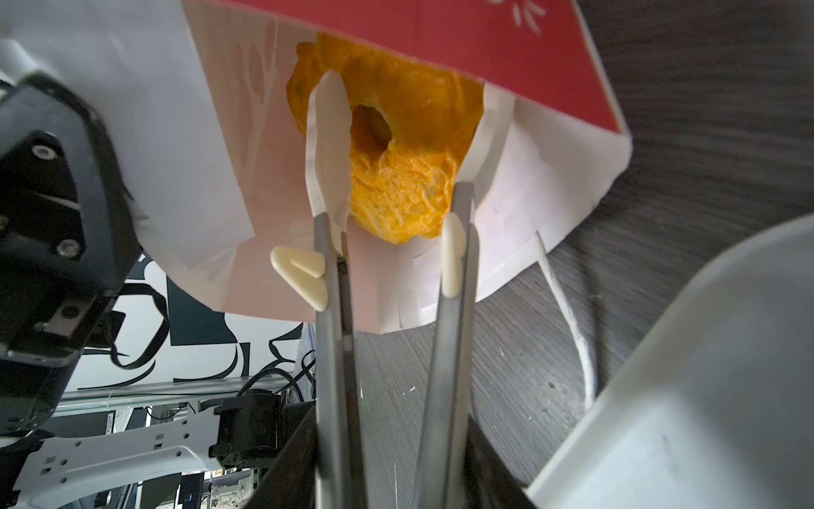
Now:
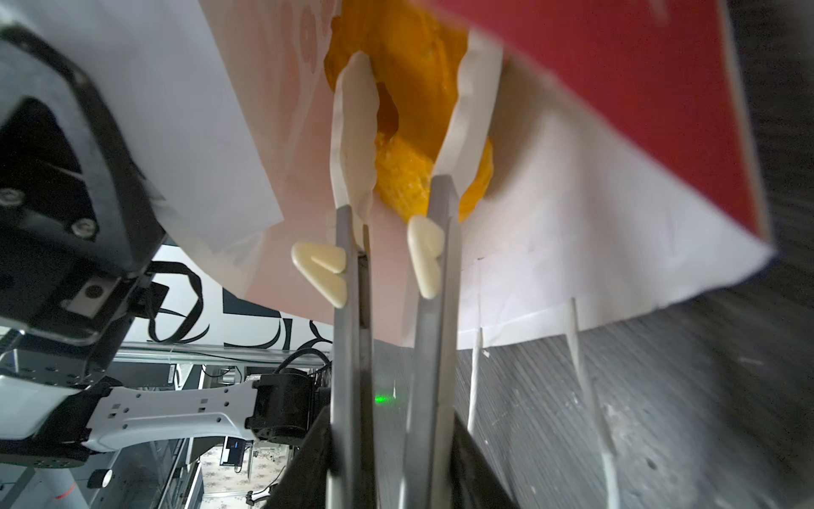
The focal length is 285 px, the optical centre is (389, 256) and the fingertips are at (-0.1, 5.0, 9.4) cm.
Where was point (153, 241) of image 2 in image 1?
[132, 259]
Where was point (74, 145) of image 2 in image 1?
[74, 172]
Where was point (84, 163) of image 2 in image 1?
[81, 187]
